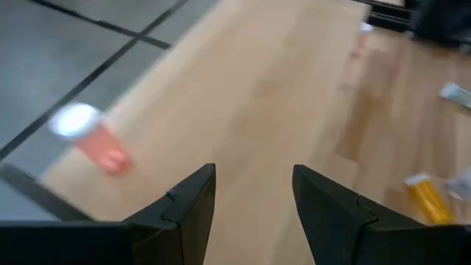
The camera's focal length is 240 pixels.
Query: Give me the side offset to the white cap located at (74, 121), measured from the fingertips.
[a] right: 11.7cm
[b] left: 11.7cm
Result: b
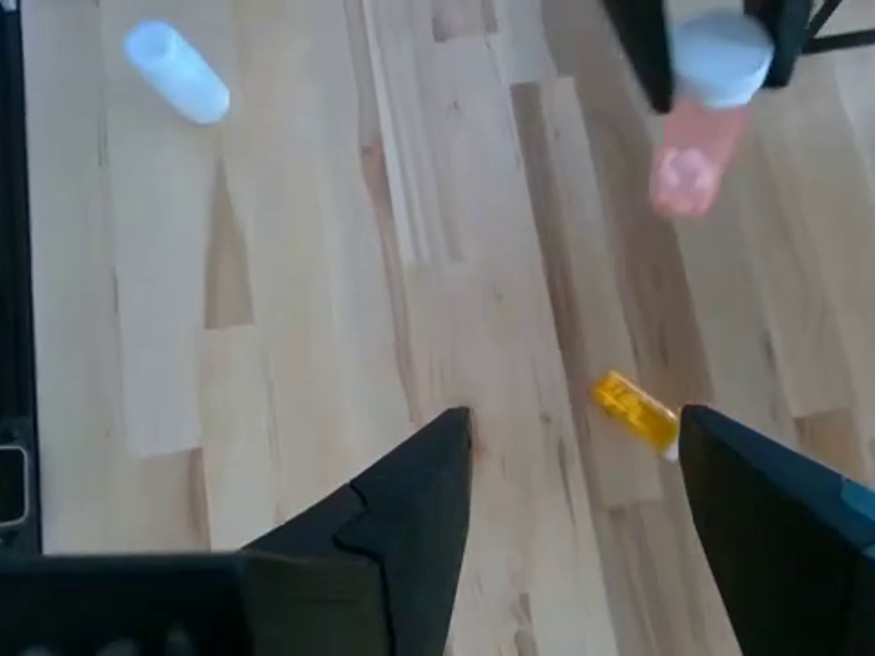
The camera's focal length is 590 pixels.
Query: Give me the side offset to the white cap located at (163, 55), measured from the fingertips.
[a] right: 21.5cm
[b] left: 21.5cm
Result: b
